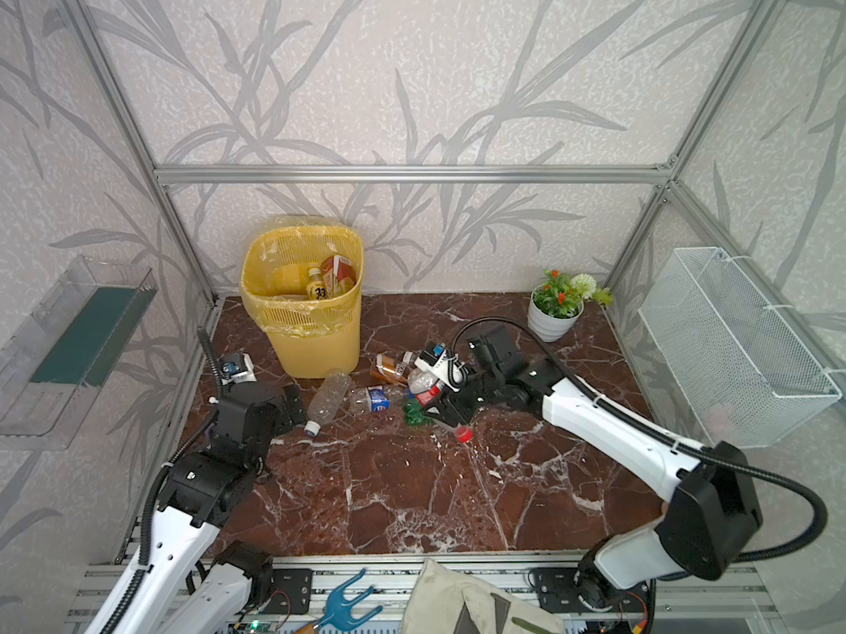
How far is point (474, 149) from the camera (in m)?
0.942
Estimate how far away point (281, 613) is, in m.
0.724
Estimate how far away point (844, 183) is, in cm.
62.7
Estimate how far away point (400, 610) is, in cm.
73.6
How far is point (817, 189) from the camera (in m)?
0.664
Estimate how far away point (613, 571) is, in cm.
62.2
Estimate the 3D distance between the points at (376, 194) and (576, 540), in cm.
87.2
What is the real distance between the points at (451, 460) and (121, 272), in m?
0.816
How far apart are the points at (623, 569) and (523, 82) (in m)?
0.879
